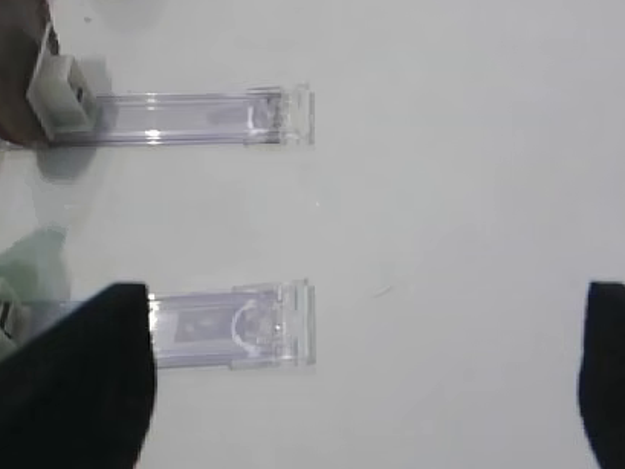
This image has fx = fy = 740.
The distance from the camera to the spot at 555,55 is 43 centimetres.
The front-to-back separation from the spot at 314,384 back to the spot at 321,171 is 6 centimetres.
Relative to the camera, the spot at 537,133 sits at a depth of 40 centimetres.
